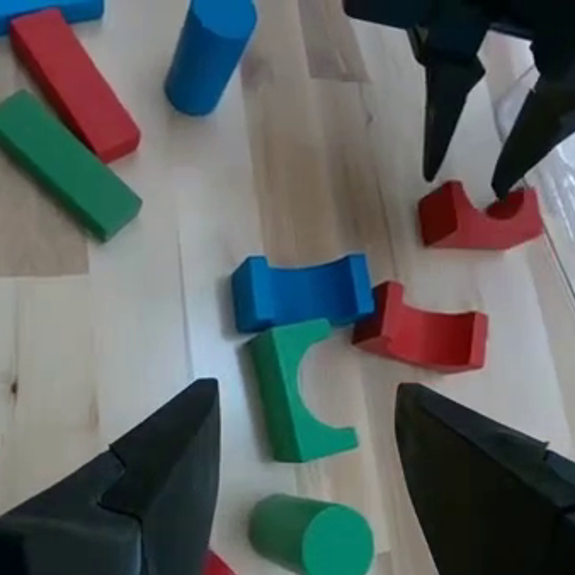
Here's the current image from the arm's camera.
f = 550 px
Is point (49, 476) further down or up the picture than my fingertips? down
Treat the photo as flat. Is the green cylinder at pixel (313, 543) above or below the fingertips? below
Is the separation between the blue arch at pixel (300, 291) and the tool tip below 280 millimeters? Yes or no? yes
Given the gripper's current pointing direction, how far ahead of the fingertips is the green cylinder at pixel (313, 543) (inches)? 2.3 inches
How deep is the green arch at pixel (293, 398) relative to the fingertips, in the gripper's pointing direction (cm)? 11.4 centimeters
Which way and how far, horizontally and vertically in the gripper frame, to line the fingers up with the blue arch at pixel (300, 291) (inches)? right 0.2 inches and down 1.3 inches
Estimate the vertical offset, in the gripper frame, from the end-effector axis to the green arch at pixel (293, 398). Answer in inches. down 2.6 inches
